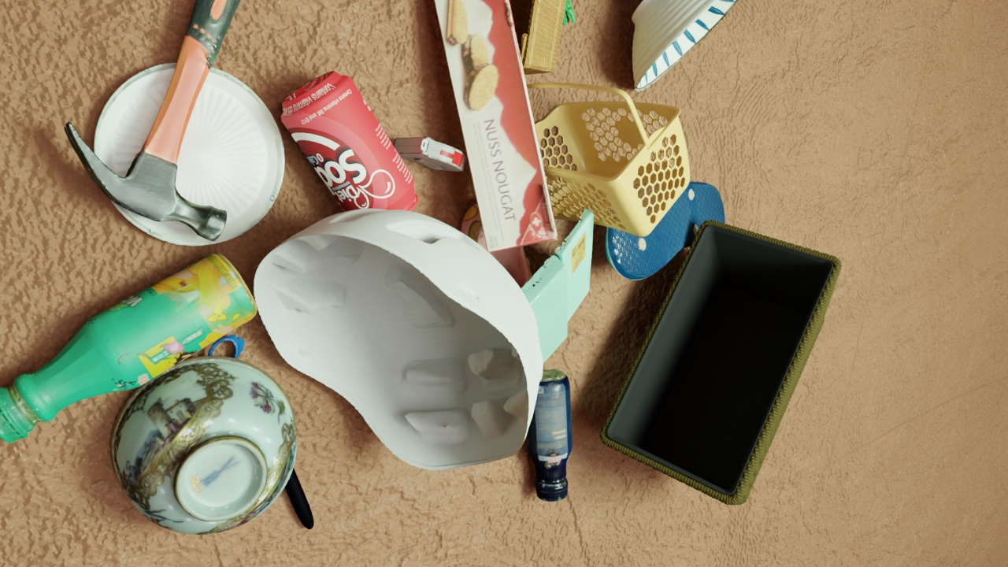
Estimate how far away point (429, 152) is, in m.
0.732
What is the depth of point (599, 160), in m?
0.720
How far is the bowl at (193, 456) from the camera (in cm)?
62.8
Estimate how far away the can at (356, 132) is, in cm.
68.5
